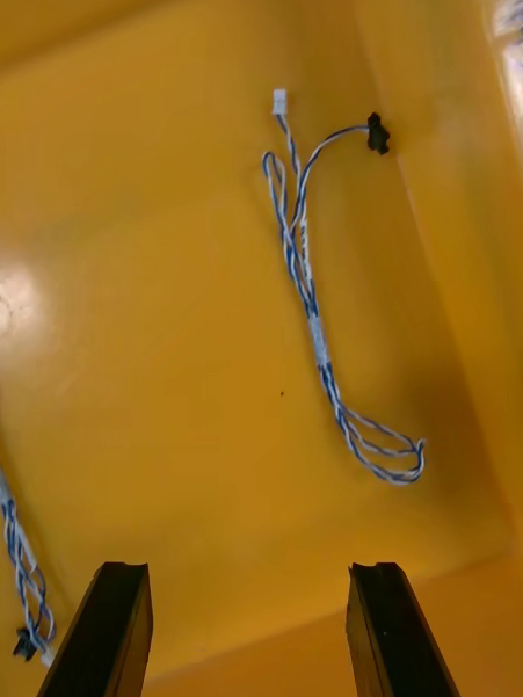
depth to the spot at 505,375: 174 mm
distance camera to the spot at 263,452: 197 mm
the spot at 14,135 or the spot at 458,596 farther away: The spot at 458,596
